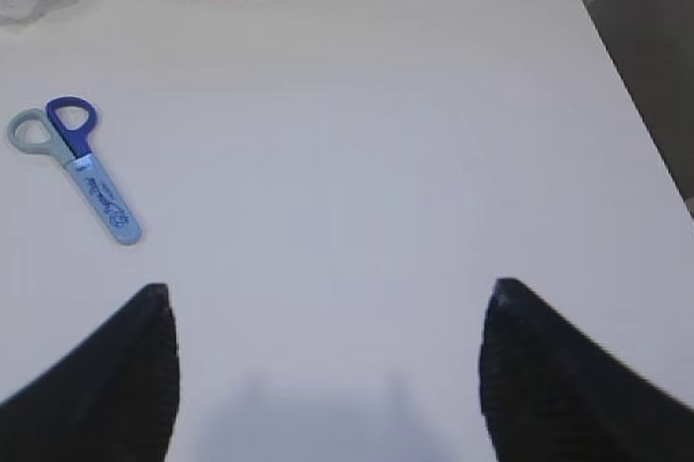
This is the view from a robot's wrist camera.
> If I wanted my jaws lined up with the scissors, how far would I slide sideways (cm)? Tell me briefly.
15.6 centimeters to the left or so.
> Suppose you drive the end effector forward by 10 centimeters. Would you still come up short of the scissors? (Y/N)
Y
